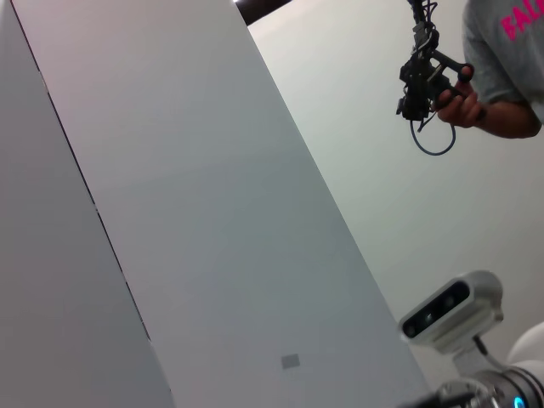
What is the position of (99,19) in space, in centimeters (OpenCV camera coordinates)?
(-33.2, -37.3, 103.8)

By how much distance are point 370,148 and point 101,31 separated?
4.748ft

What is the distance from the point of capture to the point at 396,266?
2193 millimetres

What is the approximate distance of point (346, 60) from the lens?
2.306 meters

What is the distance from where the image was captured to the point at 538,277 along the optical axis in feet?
6.630

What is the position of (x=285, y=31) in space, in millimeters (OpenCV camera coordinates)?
(87, -811, 2414)

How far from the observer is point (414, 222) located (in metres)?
2.179

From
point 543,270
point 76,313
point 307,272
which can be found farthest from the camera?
point 543,270

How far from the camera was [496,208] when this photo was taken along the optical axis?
6.831 ft

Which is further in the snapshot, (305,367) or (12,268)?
(305,367)

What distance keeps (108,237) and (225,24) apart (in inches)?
18.53

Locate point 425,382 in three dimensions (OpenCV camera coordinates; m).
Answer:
(0.276, 0.307, 0.908)

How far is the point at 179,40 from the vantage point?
1022 millimetres

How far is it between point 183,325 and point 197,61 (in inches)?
19.84

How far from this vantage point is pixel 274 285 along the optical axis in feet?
3.077

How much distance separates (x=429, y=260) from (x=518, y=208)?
0.395m

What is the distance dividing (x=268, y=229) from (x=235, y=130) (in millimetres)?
200

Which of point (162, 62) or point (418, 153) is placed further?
point (418, 153)

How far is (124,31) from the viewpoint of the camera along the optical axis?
1031 millimetres

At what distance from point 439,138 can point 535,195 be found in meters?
0.428

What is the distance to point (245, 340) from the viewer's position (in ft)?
3.024

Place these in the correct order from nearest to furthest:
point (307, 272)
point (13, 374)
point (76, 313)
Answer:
point (13, 374) → point (76, 313) → point (307, 272)
